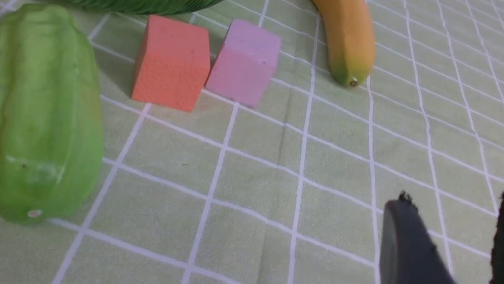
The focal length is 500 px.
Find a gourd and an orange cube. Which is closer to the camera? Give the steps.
Gourd: at (37, 152), depth ≈ 18.7 cm
Orange cube: at (173, 54), depth ≈ 26.7 cm
Compare the depths: 18.7 < 26.7
Closer to the camera: gourd
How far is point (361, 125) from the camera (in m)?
0.348
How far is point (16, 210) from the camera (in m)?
0.189
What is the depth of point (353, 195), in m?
0.296
